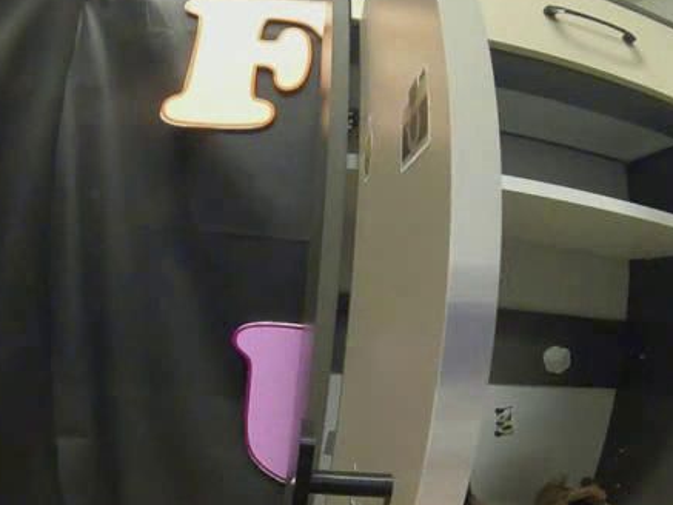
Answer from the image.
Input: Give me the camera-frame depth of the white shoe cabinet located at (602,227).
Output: The depth is 49.5 centimetres.
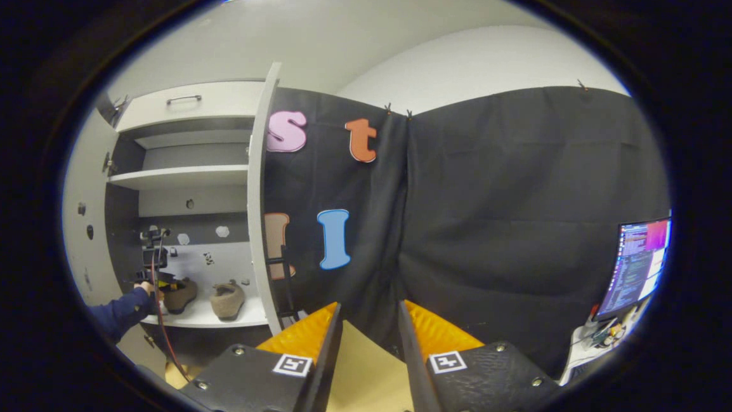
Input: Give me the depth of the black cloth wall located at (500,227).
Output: The depth is 69.2 centimetres.
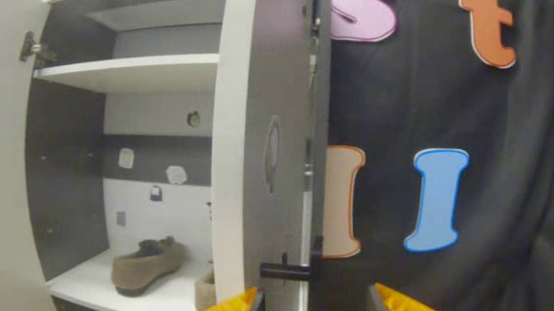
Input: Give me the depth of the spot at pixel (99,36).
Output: The depth is 61.6 centimetres.
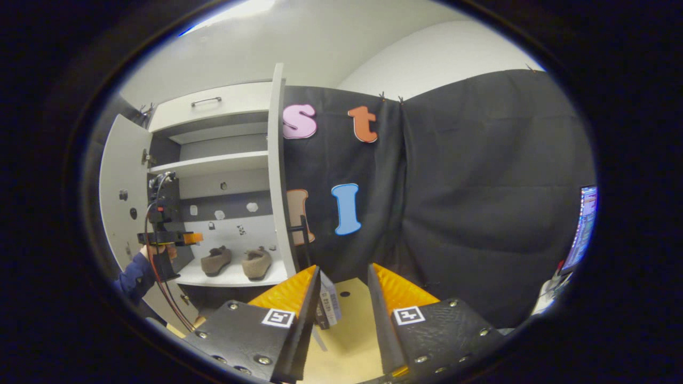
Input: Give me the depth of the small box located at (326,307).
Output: The depth is 55.7 centimetres.
